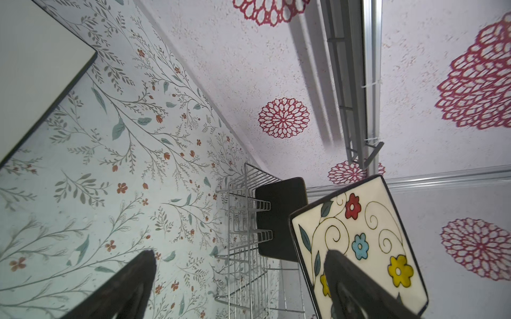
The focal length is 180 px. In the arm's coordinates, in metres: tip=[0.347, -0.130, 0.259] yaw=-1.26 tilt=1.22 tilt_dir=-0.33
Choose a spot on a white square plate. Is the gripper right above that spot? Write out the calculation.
White square plate: at (36, 77)
Spot straight below the gripper: (57, 248)
Offset right in the picture ≈ -0.077 m
Offset up in the picture ≈ 0.172 m
Picture right, in the arm's axes = (cos(yaw), sin(yaw)) = (cos(-1.26), sin(-1.26)) = (0.306, -0.952)
Picture up, in the arm's axes = (-sin(yaw), cos(yaw)) = (0.952, 0.306)
Move = offset right · picture right + offset up · picture up = -0.077 · (0.306, -0.952) + 0.172 · (0.952, 0.306) = (0.140, 0.126) m
Goal = tip + move = (0.347, -0.130) + (0.140, 0.126) = (0.487, -0.004) m
Length of the move = √(0.140² + 0.126²) = 0.188 m
Lined up (within 0.02 m)? 0.188 ≥ 0.02, so no
